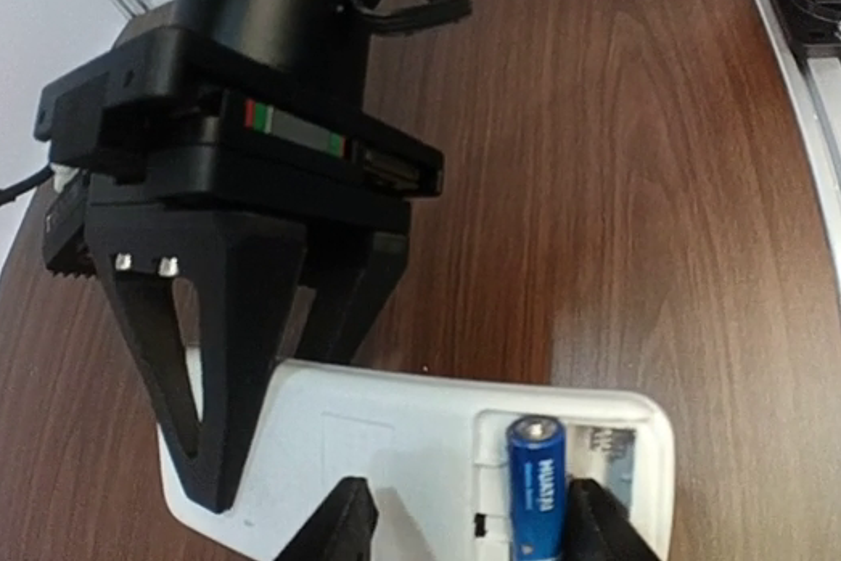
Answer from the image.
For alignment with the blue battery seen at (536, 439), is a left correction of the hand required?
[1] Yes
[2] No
[2] No
